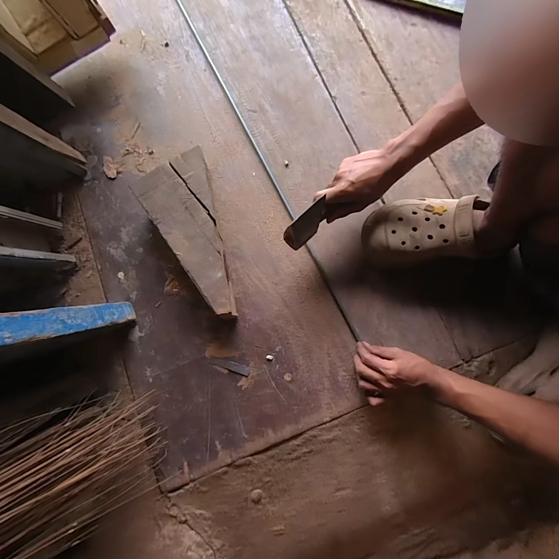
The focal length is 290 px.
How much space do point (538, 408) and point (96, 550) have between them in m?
0.644

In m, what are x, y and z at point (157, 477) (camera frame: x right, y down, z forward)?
(-0.192, 0.313, 0.459)

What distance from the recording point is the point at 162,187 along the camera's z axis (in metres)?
0.494

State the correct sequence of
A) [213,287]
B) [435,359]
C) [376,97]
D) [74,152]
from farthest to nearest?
[376,97], [74,152], [435,359], [213,287]

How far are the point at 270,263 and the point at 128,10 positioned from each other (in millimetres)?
690

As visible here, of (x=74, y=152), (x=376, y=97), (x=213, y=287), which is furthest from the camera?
(x=376, y=97)

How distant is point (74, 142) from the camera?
0.609 m

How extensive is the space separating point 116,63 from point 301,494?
933 millimetres

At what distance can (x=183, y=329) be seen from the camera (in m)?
0.515

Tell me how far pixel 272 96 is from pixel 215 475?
72.3 centimetres

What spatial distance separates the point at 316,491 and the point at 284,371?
216 mm

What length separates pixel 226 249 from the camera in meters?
0.549

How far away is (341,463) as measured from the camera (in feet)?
1.635

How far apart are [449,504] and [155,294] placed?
26.73 inches

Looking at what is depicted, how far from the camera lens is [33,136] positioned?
1.483 feet

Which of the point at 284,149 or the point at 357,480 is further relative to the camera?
the point at 284,149

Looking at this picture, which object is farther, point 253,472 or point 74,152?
point 74,152

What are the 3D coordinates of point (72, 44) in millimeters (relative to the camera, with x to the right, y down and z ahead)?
(-392, -445, 575)

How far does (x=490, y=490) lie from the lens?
565 mm

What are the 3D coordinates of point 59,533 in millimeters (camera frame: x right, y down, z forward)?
(-218, 252, 289)

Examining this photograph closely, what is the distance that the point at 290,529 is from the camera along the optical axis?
50.4cm

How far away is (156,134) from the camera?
607 millimetres

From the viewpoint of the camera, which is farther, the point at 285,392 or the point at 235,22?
the point at 235,22
